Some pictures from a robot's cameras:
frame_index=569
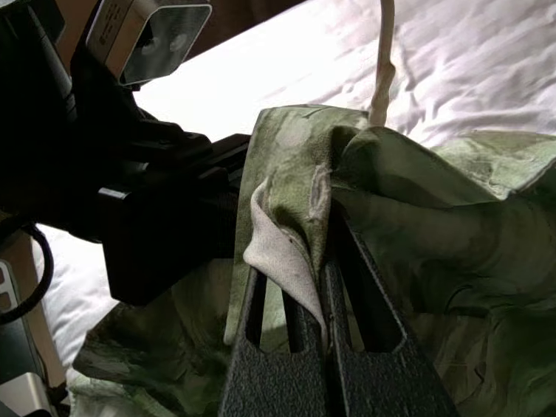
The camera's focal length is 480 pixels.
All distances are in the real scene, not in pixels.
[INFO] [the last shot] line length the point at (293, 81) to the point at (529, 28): 38cm.
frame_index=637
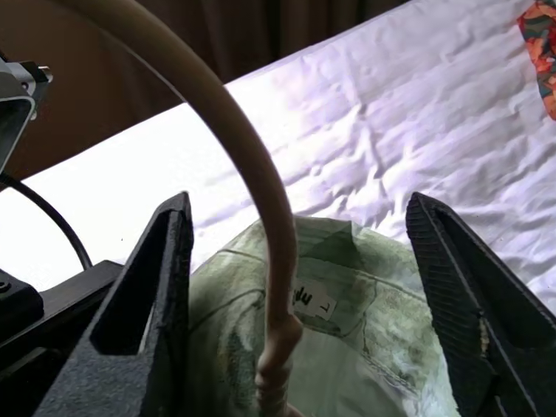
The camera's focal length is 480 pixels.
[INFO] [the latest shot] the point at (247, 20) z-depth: 166cm.
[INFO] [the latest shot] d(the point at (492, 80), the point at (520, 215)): 28cm.
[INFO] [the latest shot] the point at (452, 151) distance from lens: 73cm.
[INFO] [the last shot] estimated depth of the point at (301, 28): 155cm.
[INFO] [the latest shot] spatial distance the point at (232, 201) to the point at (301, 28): 103cm.
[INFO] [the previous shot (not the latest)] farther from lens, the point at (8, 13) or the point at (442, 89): The point at (442, 89).
